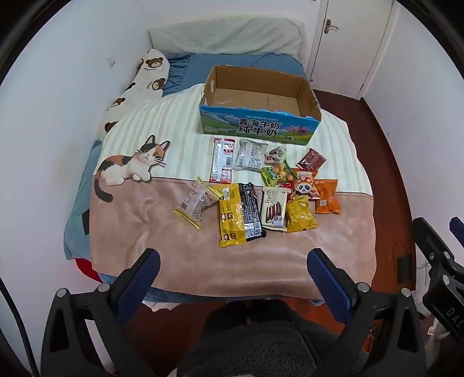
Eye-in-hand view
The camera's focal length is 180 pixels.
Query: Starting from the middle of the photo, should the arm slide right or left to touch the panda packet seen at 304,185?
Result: right
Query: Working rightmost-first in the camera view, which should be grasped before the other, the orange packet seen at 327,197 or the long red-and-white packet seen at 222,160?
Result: the orange packet
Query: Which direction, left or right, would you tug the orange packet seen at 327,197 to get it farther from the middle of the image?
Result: right
